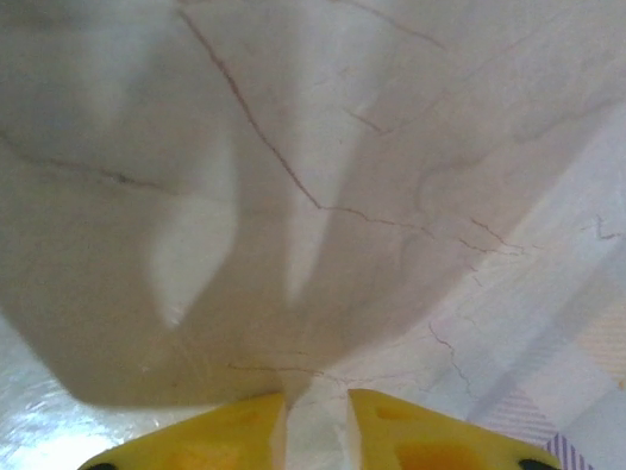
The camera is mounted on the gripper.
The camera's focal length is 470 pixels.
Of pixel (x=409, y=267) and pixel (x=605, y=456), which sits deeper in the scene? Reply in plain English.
Comparing pixel (x=409, y=267) with pixel (x=605, y=456), the object at greater depth is pixel (x=605, y=456).
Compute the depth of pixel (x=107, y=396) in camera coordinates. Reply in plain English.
Pixel (x=107, y=396) appears at a camera distance of 0.064 m.
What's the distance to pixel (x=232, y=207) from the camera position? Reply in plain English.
The camera is separated from pixel (x=232, y=207) by 0.053 m.
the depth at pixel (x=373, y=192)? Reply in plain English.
From the viewpoint of this photo, pixel (x=373, y=192) is 0.064 m away.
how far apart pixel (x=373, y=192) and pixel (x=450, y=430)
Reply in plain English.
As the crow flies, pixel (x=373, y=192) to pixel (x=450, y=430) is 0.039 m.
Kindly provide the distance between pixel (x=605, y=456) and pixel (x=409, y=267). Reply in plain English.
Between pixel (x=605, y=456) and pixel (x=409, y=267), the distance is 0.611 m.
